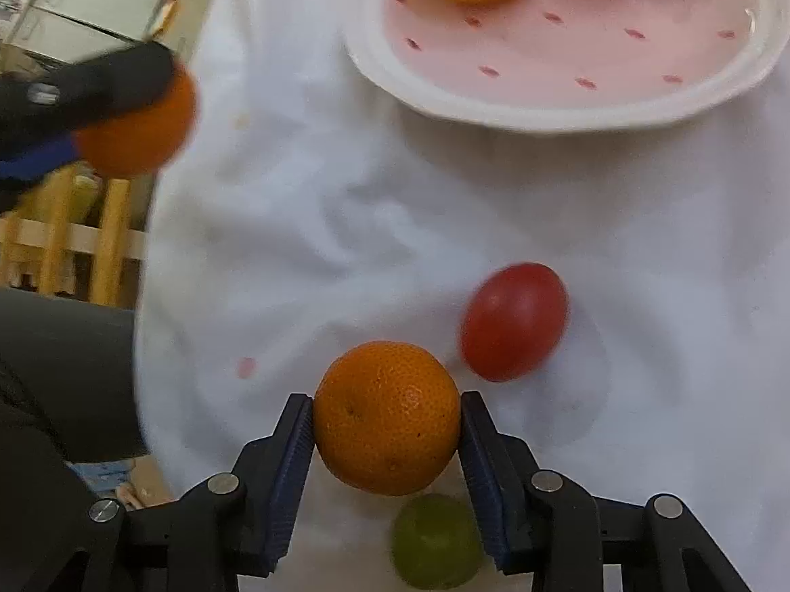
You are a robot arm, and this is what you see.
What does the bigger orange fruit at x=388, y=405 measure across?
About 4.0 cm.
Q: distance between the plate at x=568, y=57 and the bigger orange fruit at x=388, y=405?
About 14.3 cm.
Depth reading at the plate?
About 13.2 cm.
